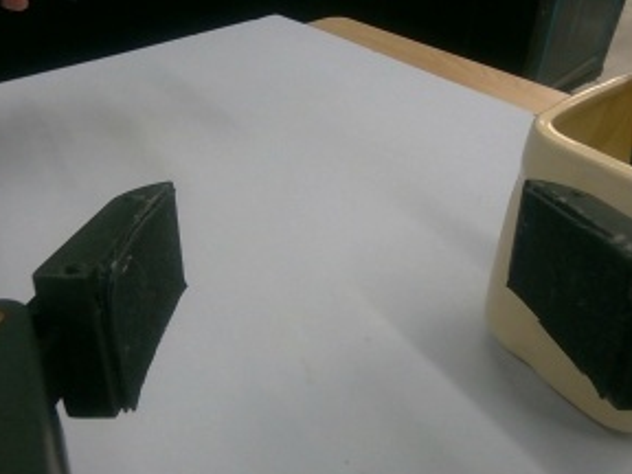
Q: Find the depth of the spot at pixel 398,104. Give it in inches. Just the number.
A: 16.7
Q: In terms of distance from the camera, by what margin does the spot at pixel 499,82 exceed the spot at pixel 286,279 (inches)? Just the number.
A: 9.1
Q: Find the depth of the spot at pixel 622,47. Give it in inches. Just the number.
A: 88.8
